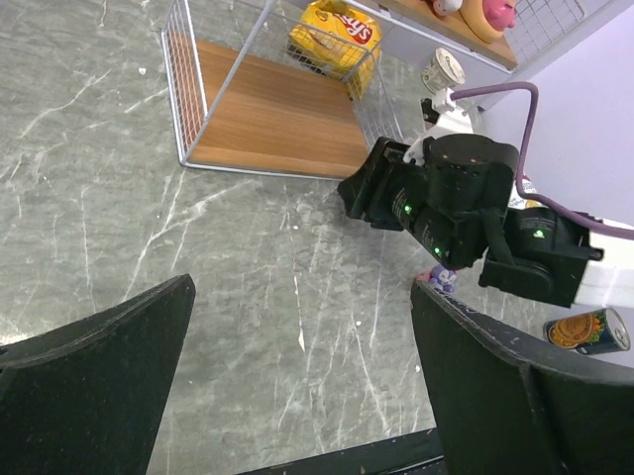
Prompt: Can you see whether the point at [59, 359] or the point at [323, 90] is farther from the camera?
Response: the point at [323, 90]

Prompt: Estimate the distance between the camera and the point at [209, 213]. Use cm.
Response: 42.7 cm

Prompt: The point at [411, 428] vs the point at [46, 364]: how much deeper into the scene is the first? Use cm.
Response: 39.5 cm

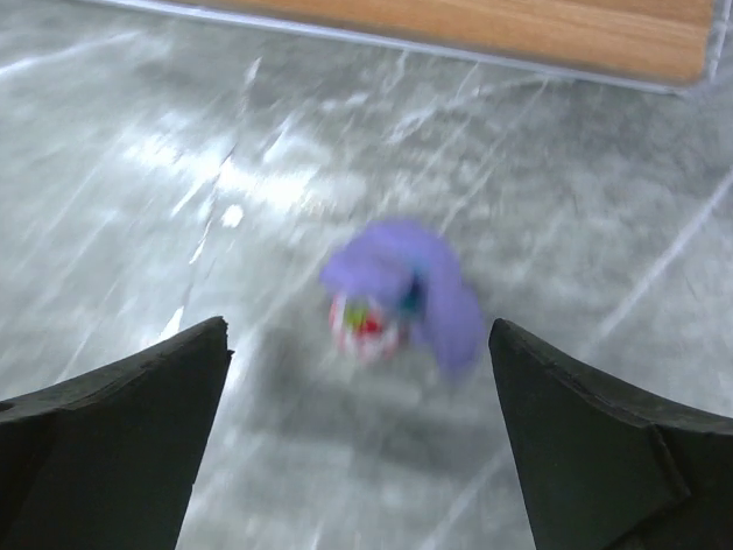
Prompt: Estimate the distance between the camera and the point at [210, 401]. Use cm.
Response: 13.5 cm

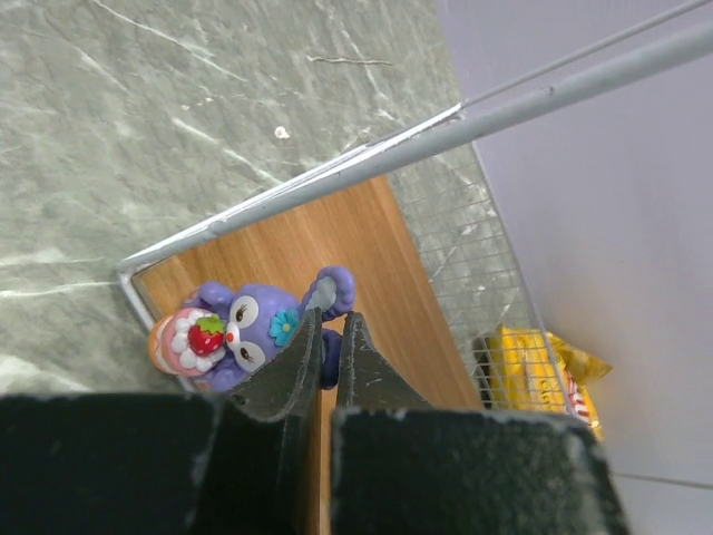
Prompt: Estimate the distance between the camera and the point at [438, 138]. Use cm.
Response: 8.1 cm

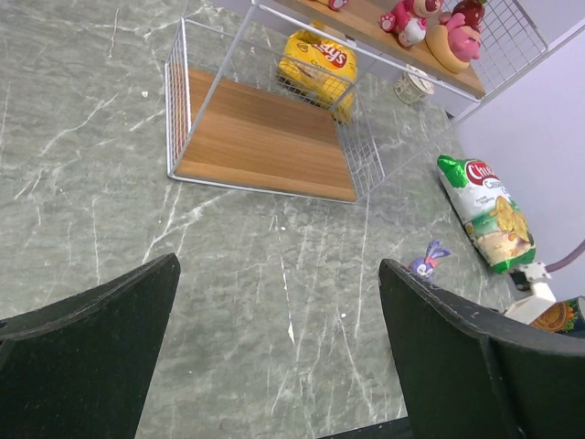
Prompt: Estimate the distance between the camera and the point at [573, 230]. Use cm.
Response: 73.6 cm

